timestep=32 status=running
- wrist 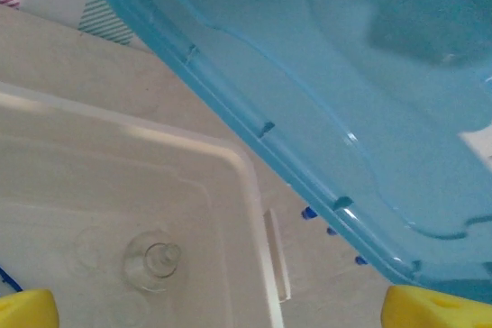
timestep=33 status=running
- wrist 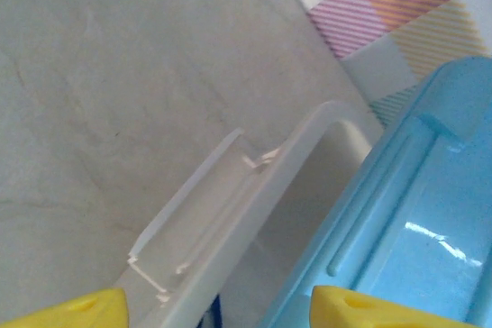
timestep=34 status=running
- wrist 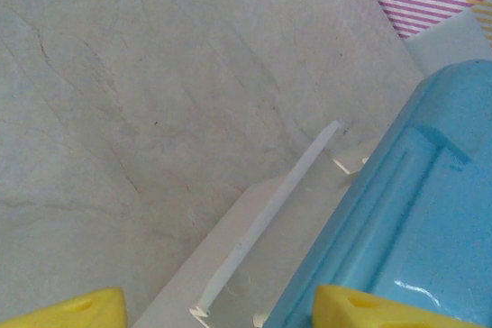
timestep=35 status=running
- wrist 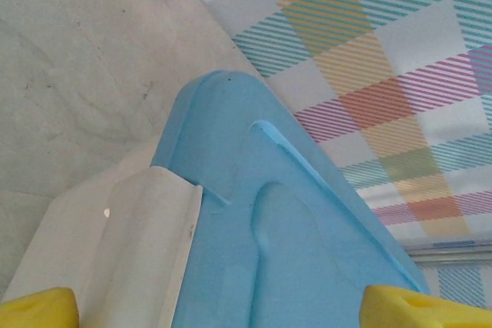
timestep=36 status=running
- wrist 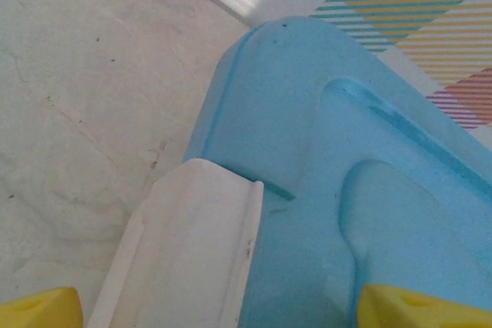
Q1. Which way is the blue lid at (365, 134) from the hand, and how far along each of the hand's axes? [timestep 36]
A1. Right by 2.2 inches, up by 1.0 inches, forward by 2.3 inches

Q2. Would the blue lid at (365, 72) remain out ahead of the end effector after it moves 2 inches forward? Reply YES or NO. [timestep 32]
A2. YES

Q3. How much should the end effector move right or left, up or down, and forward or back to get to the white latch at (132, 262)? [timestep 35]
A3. Left by 0.9 inches, up by 0.3 inches, forward by 0.3 inches

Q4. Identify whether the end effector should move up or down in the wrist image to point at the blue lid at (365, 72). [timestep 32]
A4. Up

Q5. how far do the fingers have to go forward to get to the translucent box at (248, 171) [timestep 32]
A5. 10.7 inches

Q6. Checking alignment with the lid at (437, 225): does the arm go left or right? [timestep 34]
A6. Right

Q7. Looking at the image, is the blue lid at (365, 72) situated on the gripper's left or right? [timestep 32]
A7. Right

